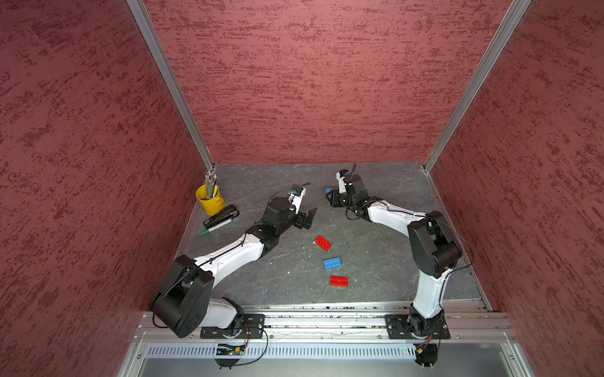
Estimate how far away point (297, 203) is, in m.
0.746
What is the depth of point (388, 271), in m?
0.879
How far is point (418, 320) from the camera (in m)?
0.660
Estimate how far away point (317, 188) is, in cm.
113.9
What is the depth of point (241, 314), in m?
0.680
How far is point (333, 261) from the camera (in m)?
0.885
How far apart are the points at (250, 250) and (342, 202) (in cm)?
40.7
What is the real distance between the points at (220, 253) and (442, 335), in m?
0.729
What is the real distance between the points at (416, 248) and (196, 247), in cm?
83.0
